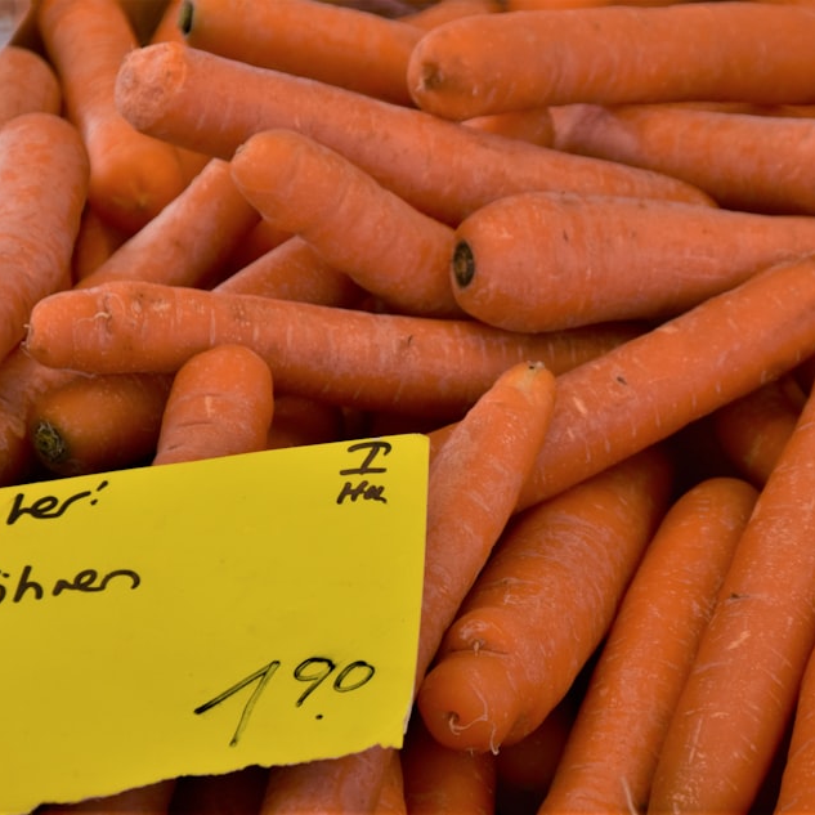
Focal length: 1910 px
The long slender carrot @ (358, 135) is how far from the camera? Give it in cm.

52.9

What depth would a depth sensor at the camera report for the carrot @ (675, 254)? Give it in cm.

52.8

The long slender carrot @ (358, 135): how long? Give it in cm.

16.5

